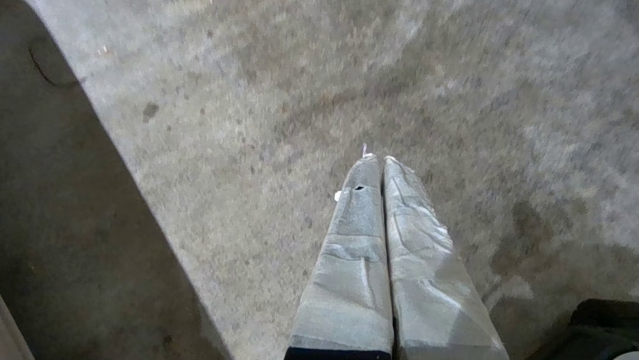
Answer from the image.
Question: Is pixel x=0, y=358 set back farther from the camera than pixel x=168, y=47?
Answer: No

